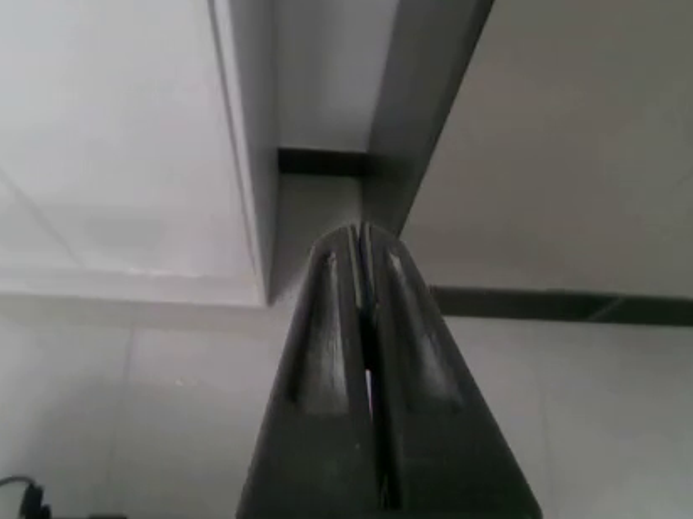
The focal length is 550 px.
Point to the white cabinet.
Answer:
(71, 123)

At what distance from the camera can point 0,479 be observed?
92.2 cm

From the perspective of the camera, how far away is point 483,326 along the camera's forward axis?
114.4cm

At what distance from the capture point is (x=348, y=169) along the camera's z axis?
1.23 meters

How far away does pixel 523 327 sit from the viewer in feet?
3.78
